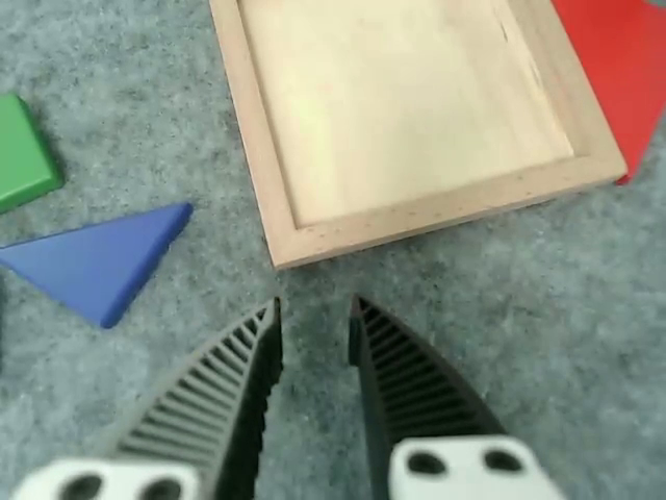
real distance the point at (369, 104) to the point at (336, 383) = 9.8 centimetres
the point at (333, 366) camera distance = 14.9 centimetres
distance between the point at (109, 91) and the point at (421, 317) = 14.1 centimetres
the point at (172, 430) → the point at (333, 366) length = 7.1 centimetres
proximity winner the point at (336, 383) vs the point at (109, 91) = the point at (336, 383)
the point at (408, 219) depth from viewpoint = 15.4 centimetres
